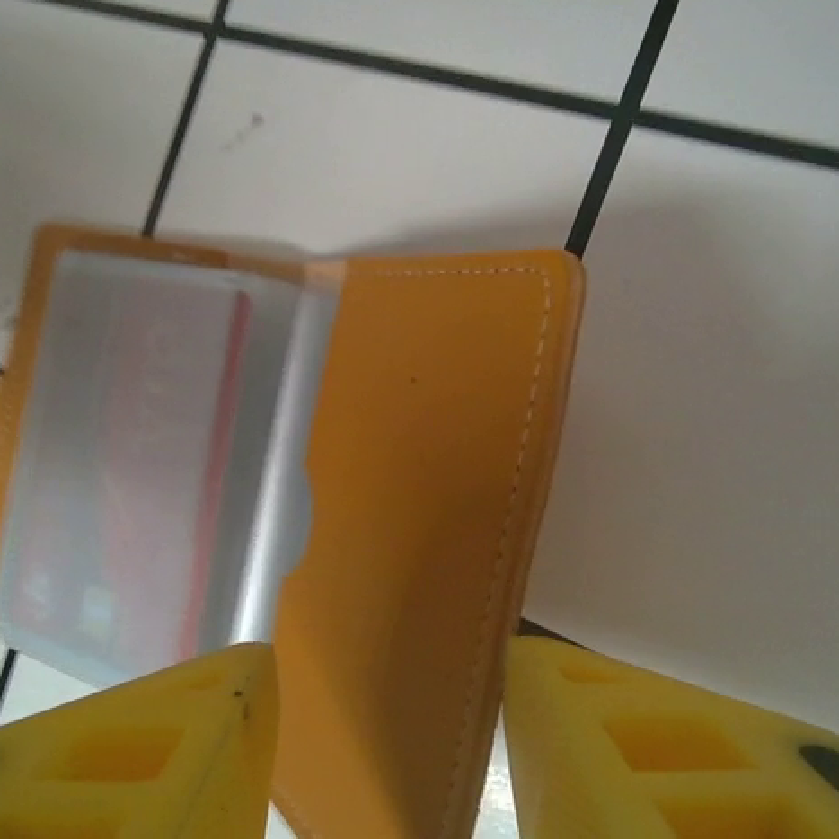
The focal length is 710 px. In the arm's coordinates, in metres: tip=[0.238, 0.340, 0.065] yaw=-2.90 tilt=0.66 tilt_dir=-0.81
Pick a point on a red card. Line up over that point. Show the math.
Red card: pixel (169, 433)
Spot straight below the gripper: (416, 658)
Error right in the picture ≈ -0.063 m
Error up in the picture ≈ 0.037 m
Picture right, in the arm's axes = (cos(yaw), sin(yaw)) = (cos(-2.90), sin(-2.90)) = (-0.971, -0.239)
Picture up, in the arm's axes = (-sin(yaw), cos(yaw)) = (0.239, -0.971)
Move = error right × picture right + error up × picture up = -0.063 × (-0.971, -0.239) + 0.037 × (0.239, -0.971) = (0.070, -0.021) m
Goal = tip + move = (0.238, 0.340) + (0.070, -0.021) = (0.308, 0.319) m
Distance to move = √(0.070² + (-0.021)²) = 0.073 m
Already lined up (within 0.02 m)? 0.073 ≥ 0.02, so no
